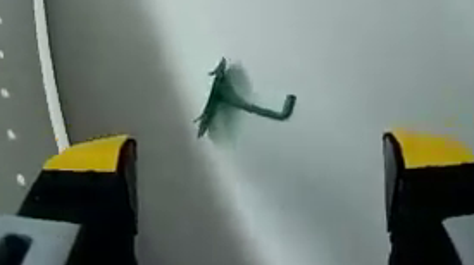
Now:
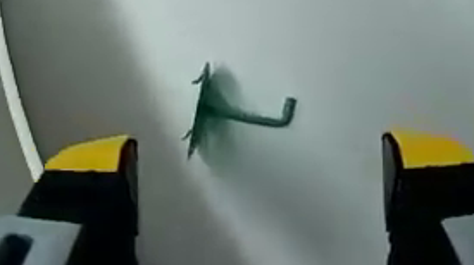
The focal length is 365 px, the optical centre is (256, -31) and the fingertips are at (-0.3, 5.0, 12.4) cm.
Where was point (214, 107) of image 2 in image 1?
[225, 97]
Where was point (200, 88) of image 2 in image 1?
[214, 79]
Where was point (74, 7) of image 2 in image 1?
[118, 20]
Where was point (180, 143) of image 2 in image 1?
[193, 128]
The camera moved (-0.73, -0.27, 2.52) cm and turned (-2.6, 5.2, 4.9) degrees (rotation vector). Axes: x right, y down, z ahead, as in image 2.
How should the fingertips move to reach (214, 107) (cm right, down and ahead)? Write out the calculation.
In image 1: (225, 97)
Lens distortion: small
Corrected for the turn = (225, 97) rotated by (2.6, -5.2, -4.9) degrees = (202, 83)
Disparity in y = 83 - 107 = -24 px
Pixels from centre = 83 - (-31) = 114 px
Depth = (focal length × move down - pixels from centre × move ahead) / disparity = (365 × (-0.27) - 114 × 2.52) / (-24) = (-98.55 - 287.28) / (-24) = -385.83 / (-24) = 16.1 cm
Right of the camera ≈ -2.0 cm
Down from the camera ≈ 6.5 cm
From the fingertips = (right, down, depth) - fingertips = (-2.0, 6.5, 16.1) - (-0.3, 5.0, 12.4) = (-1.7, 1.5, 3.7) cm
Between the fingers? no
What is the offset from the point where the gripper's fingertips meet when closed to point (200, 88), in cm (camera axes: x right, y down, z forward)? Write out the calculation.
In image 1: (214, 79)
Lens distortion: small
Corrected for the turn = (214, 79) rotated by (2.6, -5.2, -4.9) degrees = (190, 67)
Disparity in y = 67 - 88 = -21 px
Pixels from centre = 67 - (-31) = 98 px
Depth = (focal length × move down - pixels from centre × move ahead) / disparity = (365 × (-0.27) - 98 × 2.52) / (-21) = (-98.55 - 246.96) / (-21) = -345.51 / (-21) = 16.5 cm
Right of the camera ≈ -2.6 cm
Down from the camera ≈ 5.6 cm
From the fingertips = (right, down, depth) - fingertips = (-2.6, 5.6, 16.5) - (-0.3, 5.0, 12.4) = (-2.3, 0.6, 4.1) cm
Between the fingers? no
